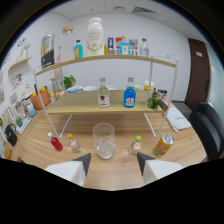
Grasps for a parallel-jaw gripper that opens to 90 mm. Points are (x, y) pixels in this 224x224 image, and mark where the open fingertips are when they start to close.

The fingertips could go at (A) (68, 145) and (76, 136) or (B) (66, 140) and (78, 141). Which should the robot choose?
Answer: B

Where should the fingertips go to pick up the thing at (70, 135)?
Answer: [[67, 139], [77, 142]]

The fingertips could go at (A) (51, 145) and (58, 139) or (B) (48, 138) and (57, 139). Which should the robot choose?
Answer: B

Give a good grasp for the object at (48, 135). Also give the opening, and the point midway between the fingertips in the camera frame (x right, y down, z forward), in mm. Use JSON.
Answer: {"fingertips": [[49, 141], [56, 136]], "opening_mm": 41, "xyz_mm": [-241, 108, 283]}

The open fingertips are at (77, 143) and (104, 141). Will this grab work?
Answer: No

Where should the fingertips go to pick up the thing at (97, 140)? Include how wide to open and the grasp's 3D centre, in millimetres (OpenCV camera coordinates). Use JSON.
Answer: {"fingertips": [[90, 137], [117, 134]], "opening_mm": 83, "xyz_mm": [-25, 72, 258]}

